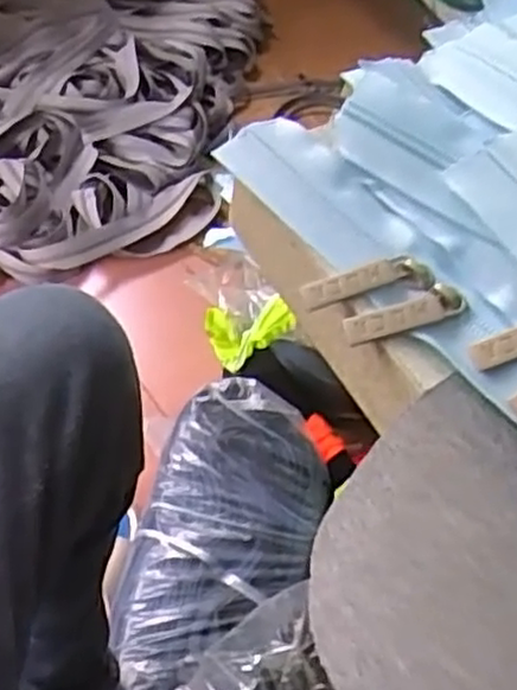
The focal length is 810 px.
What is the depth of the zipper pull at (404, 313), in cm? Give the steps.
Edges: (346, 339), (461, 295)
Real size ≈ 3.9 cm
Size in the image = √((461 - 346)² + (339 - 295)²) = 123 px
Depth = focal length × real size / size in the image = 810 × 3.9 / 123 = 25.7 cm
